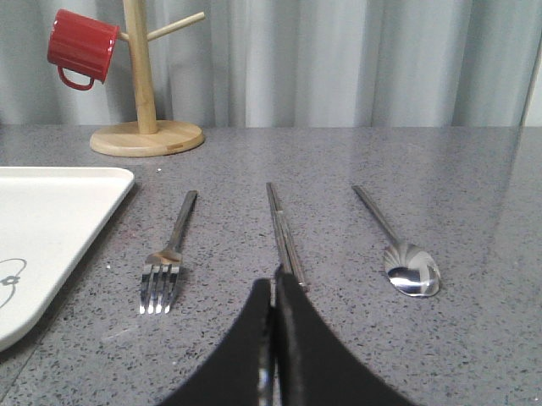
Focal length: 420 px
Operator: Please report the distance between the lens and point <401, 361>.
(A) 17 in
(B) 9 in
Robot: B
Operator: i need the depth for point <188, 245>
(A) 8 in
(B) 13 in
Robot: B
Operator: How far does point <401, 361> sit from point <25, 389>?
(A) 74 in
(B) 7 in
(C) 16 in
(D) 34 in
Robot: B
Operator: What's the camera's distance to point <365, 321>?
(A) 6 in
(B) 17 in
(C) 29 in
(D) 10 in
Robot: D
